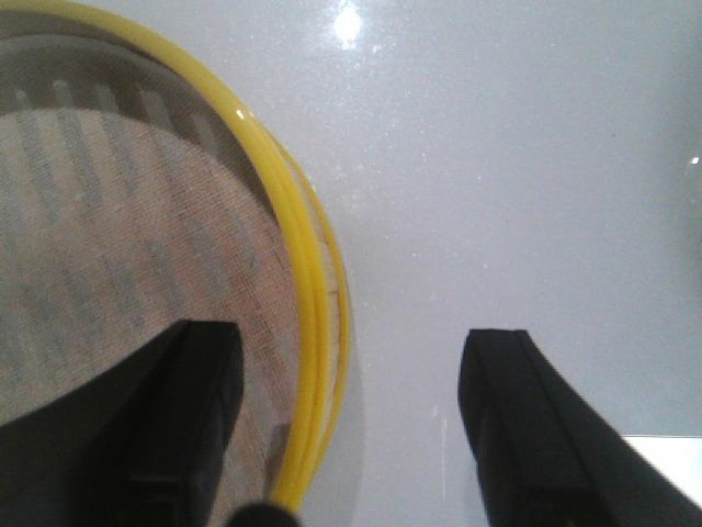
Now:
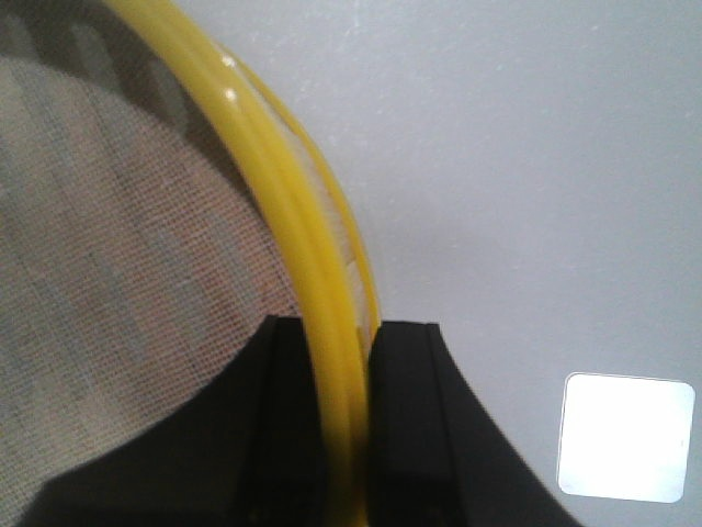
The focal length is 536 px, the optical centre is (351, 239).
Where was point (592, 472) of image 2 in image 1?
hidden
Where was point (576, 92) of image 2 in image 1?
[521, 117]
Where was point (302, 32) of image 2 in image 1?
[322, 87]
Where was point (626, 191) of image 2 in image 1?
[565, 184]
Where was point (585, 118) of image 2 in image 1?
[529, 134]
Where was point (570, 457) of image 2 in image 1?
hidden
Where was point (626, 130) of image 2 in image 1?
[560, 141]
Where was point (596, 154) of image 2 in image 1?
[540, 159]
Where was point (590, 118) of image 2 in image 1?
[533, 134]
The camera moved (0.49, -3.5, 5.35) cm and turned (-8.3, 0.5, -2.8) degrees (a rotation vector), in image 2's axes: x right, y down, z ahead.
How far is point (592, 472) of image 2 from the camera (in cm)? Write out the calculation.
Same point in image 1: hidden, so can't triangulate
Depth by eye: about 16.2 cm
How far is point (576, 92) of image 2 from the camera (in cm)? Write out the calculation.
Same point in image 1: (521, 117)
Lens distortion: small
Without the rotation = (521, 117) rotated by (8.3, -0.5, 2.8) degrees = (531, 41)
Shift in y = 41 - 92 = -51 px
Pixels from centre = 41 - 239 = -198 px
Depth = (focal length * move down - pixels from centre * move ahead) / shift = (536 * (-3.5) - (-198) * 5.35) / (-51) = (-1876 - (-1059.3)) / (-51) = -816.7 / (-51) = 16.0 cm
